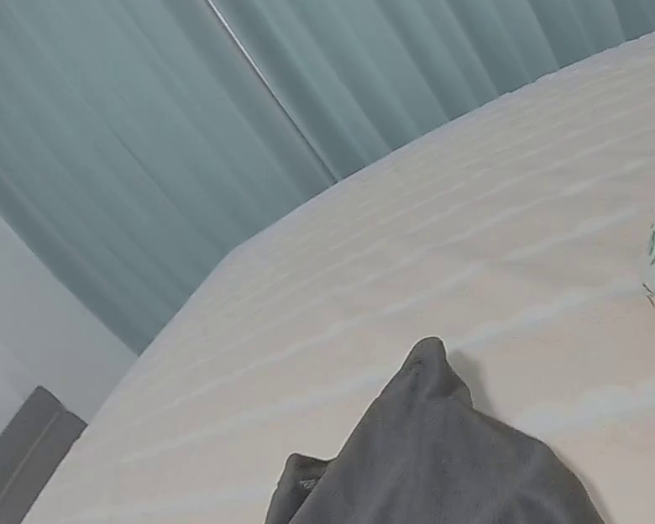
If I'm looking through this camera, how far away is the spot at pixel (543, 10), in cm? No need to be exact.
109 centimetres.
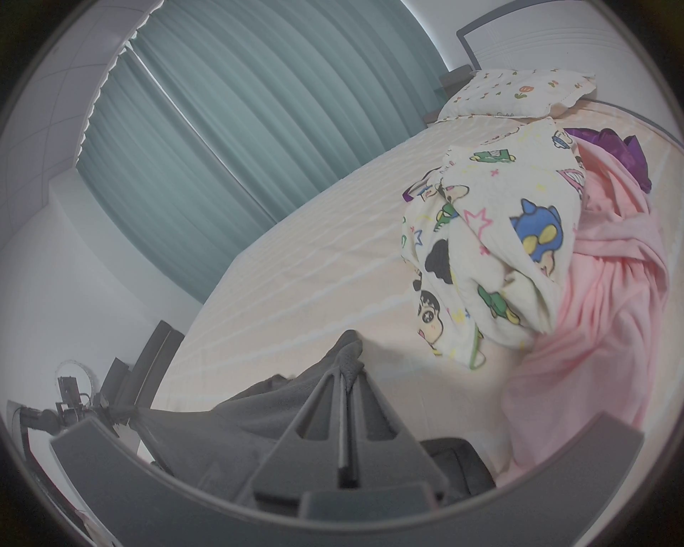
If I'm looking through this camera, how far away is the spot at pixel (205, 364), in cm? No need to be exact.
38 centimetres.
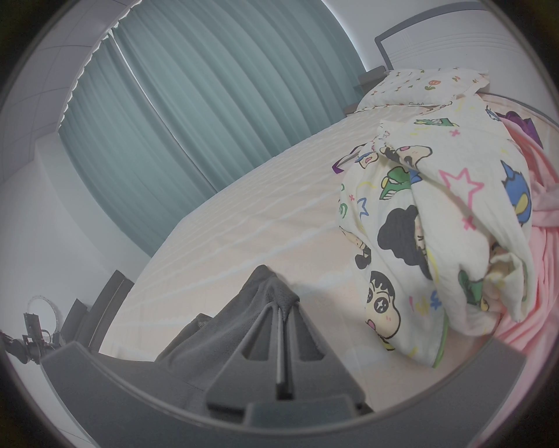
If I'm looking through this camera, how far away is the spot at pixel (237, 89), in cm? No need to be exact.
93 centimetres.
